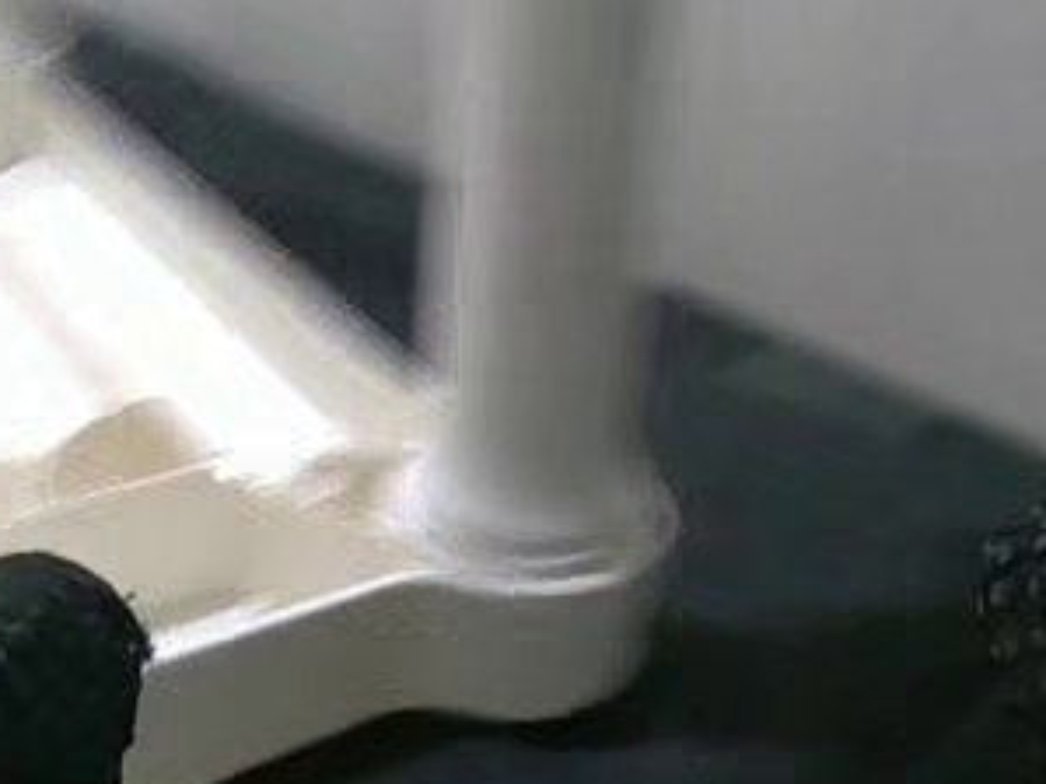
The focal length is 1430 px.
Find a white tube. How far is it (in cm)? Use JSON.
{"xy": [523, 498], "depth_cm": 34.3}
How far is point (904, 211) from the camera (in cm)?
53.1
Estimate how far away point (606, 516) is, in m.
0.348
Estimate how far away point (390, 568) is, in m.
0.343
